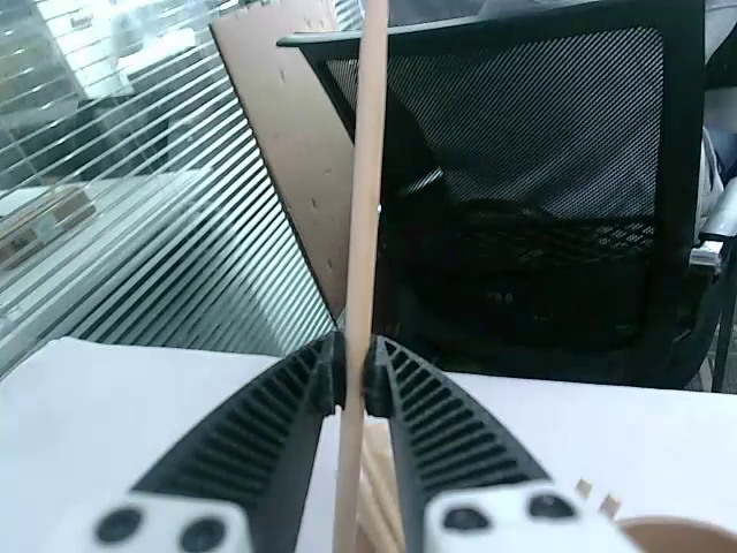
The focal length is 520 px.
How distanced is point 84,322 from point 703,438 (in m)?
0.753

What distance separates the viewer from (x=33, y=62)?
0.708m

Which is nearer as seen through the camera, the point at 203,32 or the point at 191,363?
the point at 191,363

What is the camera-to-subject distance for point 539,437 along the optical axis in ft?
1.283

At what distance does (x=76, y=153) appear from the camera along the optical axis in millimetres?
762

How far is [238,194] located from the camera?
3.375 ft

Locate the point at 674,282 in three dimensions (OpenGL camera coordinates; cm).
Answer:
(35.5, -0.7, -63.3)

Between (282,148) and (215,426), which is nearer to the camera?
(215,426)

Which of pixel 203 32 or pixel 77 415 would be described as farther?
pixel 203 32

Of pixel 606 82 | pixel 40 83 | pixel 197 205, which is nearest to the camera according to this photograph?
pixel 606 82

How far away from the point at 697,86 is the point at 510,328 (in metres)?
0.422

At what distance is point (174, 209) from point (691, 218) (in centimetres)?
77.0

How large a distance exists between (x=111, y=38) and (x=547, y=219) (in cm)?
71.1

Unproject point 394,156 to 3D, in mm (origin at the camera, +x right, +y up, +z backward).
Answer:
(19, 168, -721)

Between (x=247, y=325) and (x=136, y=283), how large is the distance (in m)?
0.264

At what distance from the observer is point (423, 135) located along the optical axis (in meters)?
0.673

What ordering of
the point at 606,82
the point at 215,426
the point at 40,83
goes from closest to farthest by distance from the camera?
the point at 215,426 → the point at 606,82 → the point at 40,83

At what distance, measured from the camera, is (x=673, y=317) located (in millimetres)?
663

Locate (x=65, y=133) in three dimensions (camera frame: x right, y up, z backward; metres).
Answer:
(-0.454, 0.207, -0.749)

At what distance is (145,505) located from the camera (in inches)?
2.95

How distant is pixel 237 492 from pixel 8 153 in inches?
31.02

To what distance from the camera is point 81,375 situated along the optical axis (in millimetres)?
582

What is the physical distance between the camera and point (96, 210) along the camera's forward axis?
782 millimetres
